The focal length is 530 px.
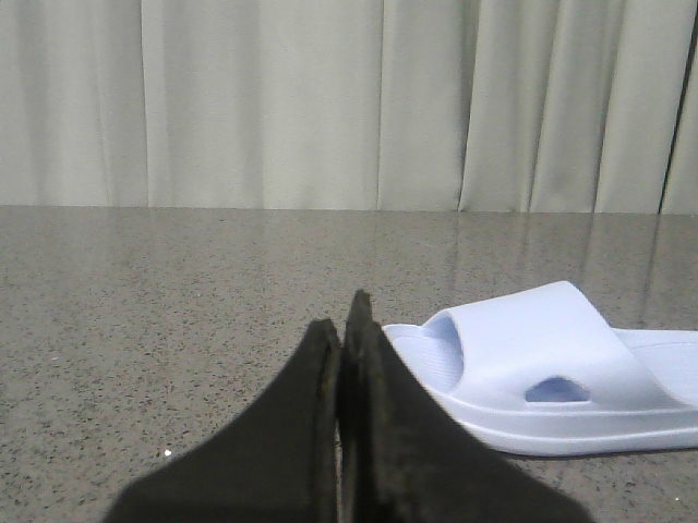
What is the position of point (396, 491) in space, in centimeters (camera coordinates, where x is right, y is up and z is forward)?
(0.5, -2.9, 6.2)

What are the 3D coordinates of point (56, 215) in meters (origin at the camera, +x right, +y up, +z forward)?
(-0.380, 0.028, 0.698)

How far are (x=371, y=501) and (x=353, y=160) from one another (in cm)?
68.8

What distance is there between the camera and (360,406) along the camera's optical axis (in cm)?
9.7

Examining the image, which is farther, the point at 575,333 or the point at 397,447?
the point at 575,333

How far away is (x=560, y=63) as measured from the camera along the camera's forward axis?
2.346ft

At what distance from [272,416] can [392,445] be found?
18 millimetres

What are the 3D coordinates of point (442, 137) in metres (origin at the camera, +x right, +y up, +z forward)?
(0.127, 0.137, 0.738)

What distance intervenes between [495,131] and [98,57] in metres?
0.525

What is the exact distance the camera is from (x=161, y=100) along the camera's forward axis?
700 mm

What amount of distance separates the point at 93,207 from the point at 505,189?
57.5 centimetres

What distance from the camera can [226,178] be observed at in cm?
73.9

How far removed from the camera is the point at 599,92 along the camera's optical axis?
73.4cm

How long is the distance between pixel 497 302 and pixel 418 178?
44.6cm

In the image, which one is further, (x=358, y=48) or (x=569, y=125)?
(x=569, y=125)

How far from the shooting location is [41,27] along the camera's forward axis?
663 millimetres

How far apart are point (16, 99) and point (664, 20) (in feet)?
2.769

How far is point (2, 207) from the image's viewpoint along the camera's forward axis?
72.8 centimetres

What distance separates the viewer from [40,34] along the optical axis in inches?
26.19

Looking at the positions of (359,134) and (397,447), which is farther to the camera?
(359,134)

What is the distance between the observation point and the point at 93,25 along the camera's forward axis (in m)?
0.666

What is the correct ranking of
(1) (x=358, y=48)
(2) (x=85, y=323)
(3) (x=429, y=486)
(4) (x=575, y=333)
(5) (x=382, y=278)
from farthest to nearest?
(1) (x=358, y=48)
(5) (x=382, y=278)
(2) (x=85, y=323)
(4) (x=575, y=333)
(3) (x=429, y=486)

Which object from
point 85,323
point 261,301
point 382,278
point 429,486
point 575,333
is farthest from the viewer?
point 382,278
